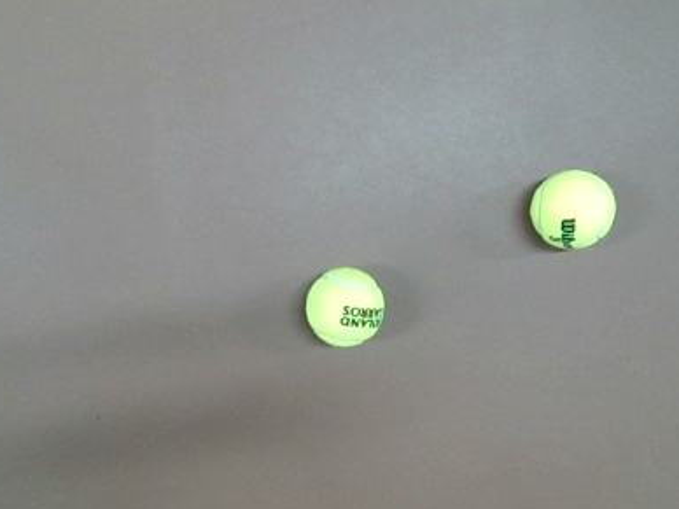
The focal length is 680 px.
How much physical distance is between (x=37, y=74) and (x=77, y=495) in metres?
0.397

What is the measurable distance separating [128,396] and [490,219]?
1.229ft

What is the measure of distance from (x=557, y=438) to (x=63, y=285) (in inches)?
19.09

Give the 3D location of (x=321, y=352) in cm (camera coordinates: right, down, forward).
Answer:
(-1.7, 9.2, 62.8)

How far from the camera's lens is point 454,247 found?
623 mm

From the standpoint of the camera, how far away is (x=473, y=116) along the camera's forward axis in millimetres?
615

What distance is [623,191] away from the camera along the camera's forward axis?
622mm

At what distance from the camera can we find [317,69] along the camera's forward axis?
1.999 ft

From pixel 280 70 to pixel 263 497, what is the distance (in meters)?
0.398

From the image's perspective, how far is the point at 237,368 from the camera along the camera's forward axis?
627 mm

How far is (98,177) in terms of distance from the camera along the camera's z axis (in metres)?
0.612

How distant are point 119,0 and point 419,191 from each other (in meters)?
0.314

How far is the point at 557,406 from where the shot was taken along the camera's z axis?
2.087 ft

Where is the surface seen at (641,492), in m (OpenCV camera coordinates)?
(0.290, 0.229, 0.644)

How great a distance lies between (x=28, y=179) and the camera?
611 mm

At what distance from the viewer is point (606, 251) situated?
62.6 cm

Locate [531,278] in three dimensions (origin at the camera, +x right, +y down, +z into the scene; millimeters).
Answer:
(175, 23, 627)

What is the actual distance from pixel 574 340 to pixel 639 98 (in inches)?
8.79
